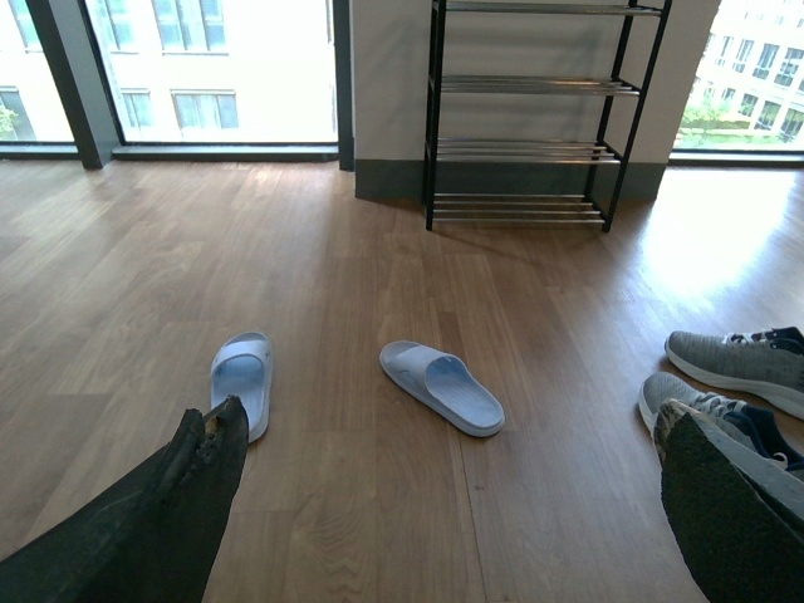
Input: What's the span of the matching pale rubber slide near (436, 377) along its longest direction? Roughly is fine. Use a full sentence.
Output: The estimate for the length of the matching pale rubber slide near (436, 377) is 9 in.
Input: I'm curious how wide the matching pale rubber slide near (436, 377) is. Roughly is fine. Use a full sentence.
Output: To grasp the matching pale rubber slide near (436, 377), the gripper must open about 4 in.
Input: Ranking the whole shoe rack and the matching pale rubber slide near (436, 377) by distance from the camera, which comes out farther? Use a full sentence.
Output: Of the whole shoe rack and the matching pale rubber slide near (436, 377), the one sitting further away is the whole shoe rack.
